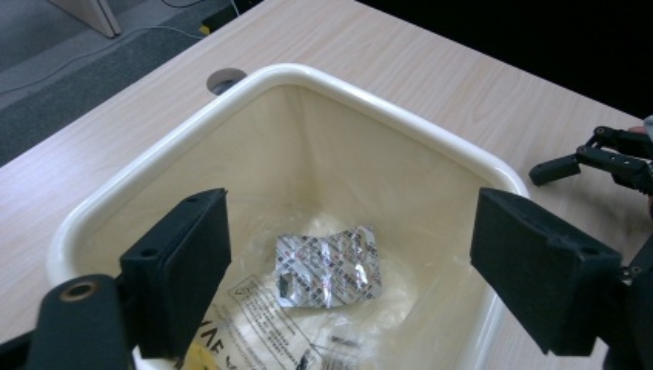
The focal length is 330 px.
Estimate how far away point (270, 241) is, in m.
0.269
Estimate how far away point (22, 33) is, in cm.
141.9
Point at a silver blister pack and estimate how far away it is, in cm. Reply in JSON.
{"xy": [328, 267], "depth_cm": 25.8}
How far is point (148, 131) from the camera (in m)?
0.349
